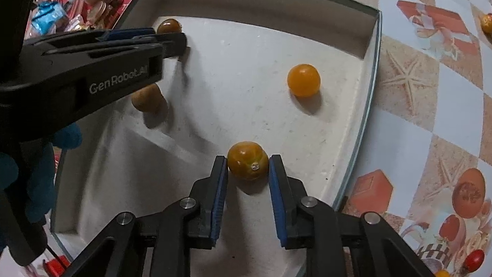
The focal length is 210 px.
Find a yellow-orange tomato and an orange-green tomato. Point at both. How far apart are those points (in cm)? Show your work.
Yellow-orange tomato: pixel (303, 80), depth ≈ 12.2 cm
Orange-green tomato: pixel (247, 162), depth ≈ 11.3 cm
Gap in the image plane ≈ 5.7 cm
Depth gap = 12.2 - 11.3 = 0.9 cm
Straight-line distance = √(gap in the image plane² + depth gap²) = √(5.7² + 0.9²) = 5.8 cm
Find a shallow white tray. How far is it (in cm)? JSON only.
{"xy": [372, 67], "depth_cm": 10.1}
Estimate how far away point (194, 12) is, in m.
0.18
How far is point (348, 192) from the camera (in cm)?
11.7
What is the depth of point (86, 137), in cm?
16.4
